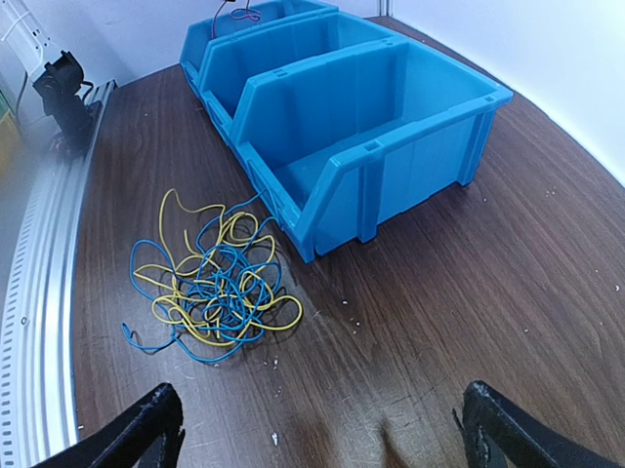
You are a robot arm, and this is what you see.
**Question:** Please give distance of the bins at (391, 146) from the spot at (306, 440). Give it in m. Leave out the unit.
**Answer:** 0.219

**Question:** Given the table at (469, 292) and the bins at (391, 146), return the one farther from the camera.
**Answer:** table

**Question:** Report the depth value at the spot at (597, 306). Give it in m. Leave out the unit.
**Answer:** 0.238

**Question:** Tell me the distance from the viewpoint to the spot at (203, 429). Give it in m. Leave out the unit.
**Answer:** 0.215

